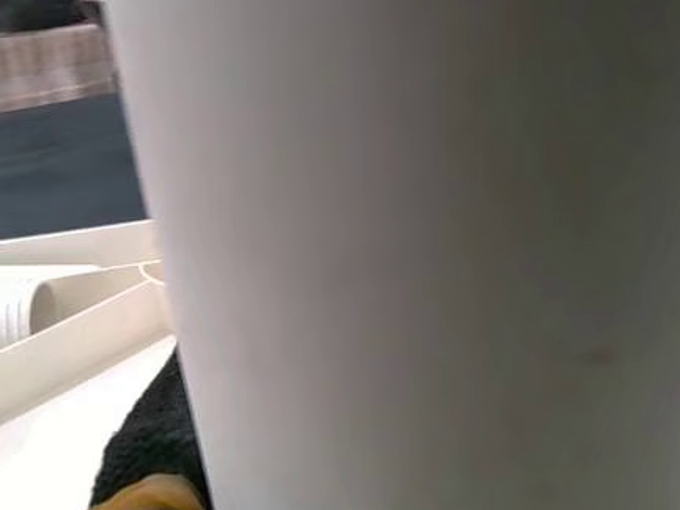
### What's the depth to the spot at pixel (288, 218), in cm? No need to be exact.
4

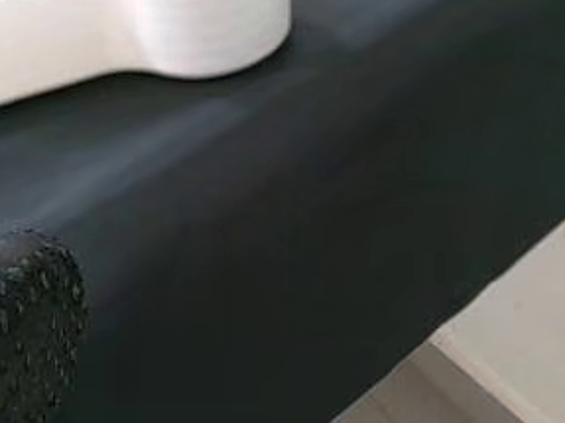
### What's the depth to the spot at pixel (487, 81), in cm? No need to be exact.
29

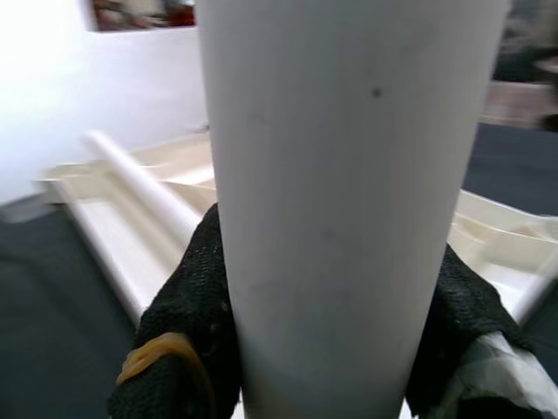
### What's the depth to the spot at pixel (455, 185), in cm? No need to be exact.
5

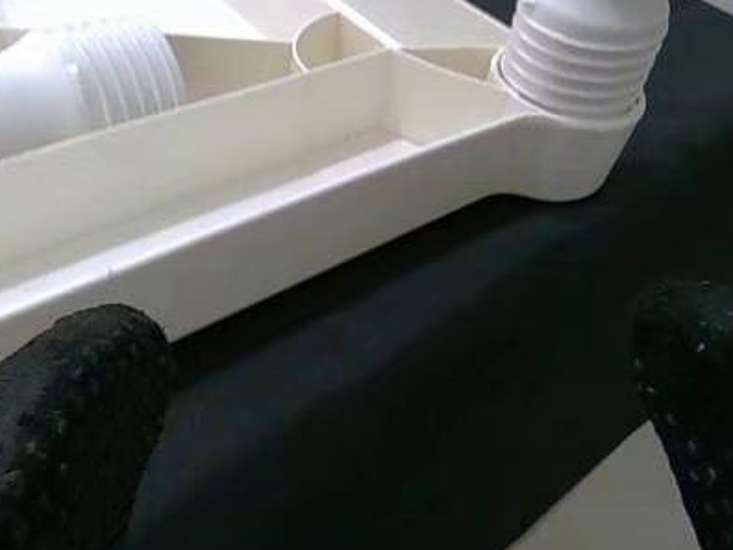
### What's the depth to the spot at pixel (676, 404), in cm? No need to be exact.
9

